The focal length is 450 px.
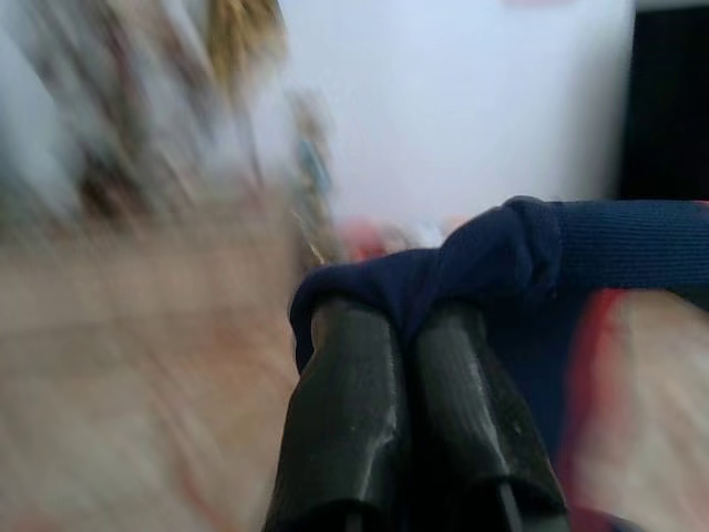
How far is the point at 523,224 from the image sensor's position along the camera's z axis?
0.277 feet

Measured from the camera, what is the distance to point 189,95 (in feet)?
3.018

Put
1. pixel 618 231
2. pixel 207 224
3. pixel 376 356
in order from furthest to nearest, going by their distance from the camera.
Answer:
pixel 207 224 → pixel 618 231 → pixel 376 356

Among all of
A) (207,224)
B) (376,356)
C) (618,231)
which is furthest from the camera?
(207,224)

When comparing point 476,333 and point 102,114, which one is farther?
point 102,114

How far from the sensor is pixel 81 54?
2.841ft

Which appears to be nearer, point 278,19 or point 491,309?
point 491,309

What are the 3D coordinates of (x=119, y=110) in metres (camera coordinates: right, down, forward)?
(-0.474, -0.306, 0.884)

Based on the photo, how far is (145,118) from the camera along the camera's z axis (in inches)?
35.13

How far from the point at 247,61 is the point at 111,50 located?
26.0cm

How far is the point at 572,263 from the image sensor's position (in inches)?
3.55

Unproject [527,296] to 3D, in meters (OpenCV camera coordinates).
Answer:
(0.033, 0.006, 0.087)

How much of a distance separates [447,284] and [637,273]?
0.139 feet

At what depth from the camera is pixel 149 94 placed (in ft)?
2.934

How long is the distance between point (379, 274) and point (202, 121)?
3.174ft

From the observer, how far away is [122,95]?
2.901 ft

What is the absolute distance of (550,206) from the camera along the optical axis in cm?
9.3

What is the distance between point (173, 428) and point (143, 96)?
67.7 cm

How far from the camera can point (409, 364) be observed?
70 mm

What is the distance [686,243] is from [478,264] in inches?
1.87

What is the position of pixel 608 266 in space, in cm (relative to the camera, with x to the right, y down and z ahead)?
(5.1, 0.0, 9.1)

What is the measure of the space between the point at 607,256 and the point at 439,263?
0.123ft

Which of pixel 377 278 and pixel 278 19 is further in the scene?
pixel 278 19
